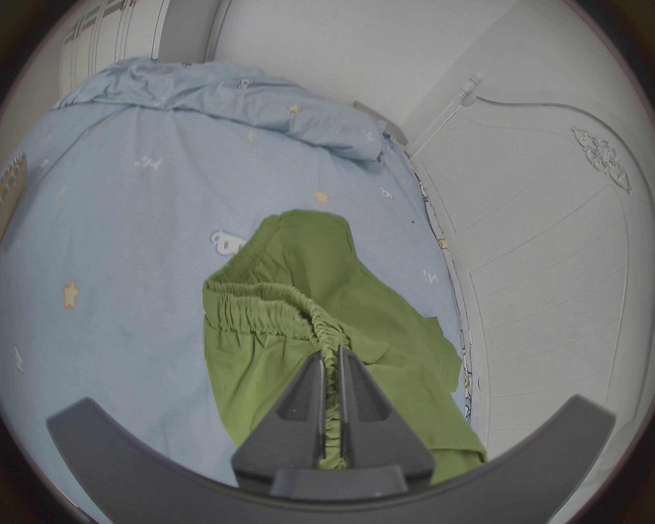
**How far from the camera would you say pixel (213, 174) is in cm?**
24.7

**Looking at this photo, what's the depth of pixel (204, 404) in cm?**
12.8

**Estimate the real-world distance between pixel (204, 404) and pixel (169, 332). Answer in cm.**
8.5

**Is pixel (284, 249) nearer than 50 centimetres to the camera or not?**
Yes.

**Give the depth of pixel (193, 356) relative to the camera. Answer in cm.**
14.5

